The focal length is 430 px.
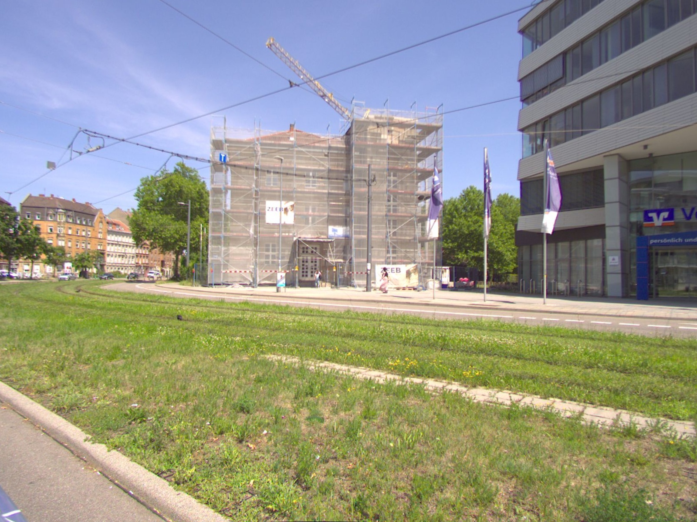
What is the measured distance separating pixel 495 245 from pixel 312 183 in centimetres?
3098

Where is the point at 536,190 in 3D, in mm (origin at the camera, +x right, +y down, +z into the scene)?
(13531, -4985, 32417)

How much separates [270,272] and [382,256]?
10177mm

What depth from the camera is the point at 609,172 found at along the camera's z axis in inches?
1044

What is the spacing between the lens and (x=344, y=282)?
132 ft

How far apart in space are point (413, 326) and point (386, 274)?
16.0 m

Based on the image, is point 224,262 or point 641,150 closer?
point 641,150

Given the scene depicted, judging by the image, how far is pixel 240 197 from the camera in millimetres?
38346

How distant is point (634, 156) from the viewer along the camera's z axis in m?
27.0

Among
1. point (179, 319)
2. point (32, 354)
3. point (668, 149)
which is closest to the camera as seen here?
point (32, 354)

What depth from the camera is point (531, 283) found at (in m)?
35.9

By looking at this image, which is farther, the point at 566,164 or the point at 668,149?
the point at 566,164

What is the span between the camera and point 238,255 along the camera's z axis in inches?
1501

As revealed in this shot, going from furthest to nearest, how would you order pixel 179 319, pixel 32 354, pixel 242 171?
pixel 242 171 > pixel 179 319 > pixel 32 354

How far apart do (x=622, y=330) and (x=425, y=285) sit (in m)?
25.8

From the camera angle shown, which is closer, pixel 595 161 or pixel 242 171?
pixel 595 161

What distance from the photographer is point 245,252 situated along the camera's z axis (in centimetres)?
3824

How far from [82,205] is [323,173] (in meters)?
20.3

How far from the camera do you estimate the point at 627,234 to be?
27573mm

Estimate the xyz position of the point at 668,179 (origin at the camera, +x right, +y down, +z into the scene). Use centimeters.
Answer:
(1868, -468, 2678)

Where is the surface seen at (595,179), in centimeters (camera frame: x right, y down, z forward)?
(1598, -517, 2933)

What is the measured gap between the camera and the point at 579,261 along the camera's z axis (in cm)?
3174

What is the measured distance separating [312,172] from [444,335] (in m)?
31.5
